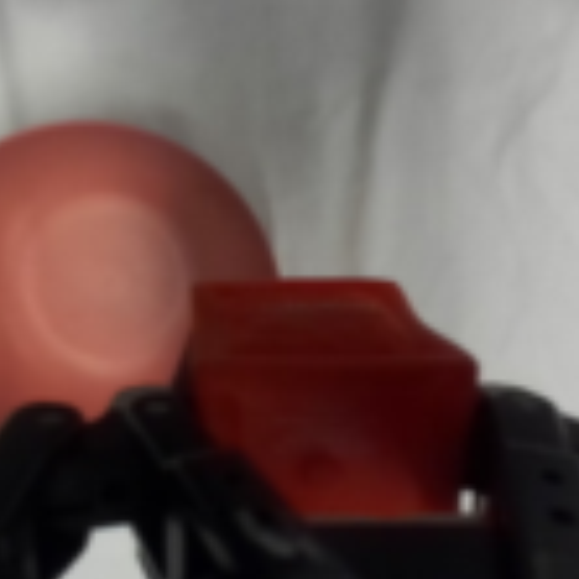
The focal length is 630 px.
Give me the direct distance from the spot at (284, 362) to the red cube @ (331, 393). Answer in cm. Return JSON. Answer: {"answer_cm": 1.0}
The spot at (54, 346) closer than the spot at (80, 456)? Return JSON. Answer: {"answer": false}
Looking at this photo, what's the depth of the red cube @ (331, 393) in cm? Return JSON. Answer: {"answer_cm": 11.9}
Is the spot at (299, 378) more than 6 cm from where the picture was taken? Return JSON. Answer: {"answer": true}
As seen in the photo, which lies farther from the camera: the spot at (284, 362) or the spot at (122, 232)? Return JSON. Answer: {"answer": "spot at (122, 232)"}
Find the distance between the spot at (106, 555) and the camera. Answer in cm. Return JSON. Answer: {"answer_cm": 37.7}
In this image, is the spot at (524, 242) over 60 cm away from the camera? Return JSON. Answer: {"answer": false}
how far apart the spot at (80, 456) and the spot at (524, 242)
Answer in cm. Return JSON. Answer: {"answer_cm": 29.6}
